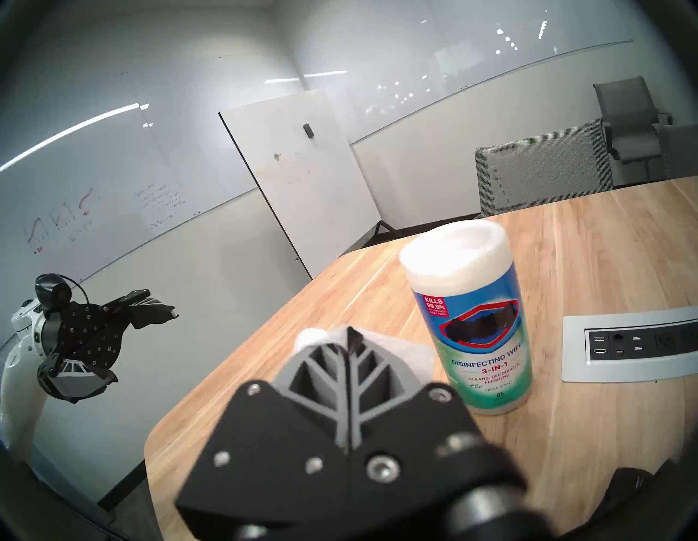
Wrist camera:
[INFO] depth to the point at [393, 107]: 2.38 m
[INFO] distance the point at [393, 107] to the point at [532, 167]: 1.94 m
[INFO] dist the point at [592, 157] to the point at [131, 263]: 2.28 m
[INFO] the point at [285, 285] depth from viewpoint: 2.33 m
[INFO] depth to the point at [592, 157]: 0.66 m
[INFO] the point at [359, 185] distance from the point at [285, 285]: 1.28 m
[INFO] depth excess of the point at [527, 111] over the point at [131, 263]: 0.32 m
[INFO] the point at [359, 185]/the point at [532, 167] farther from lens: The point at [359, 185]
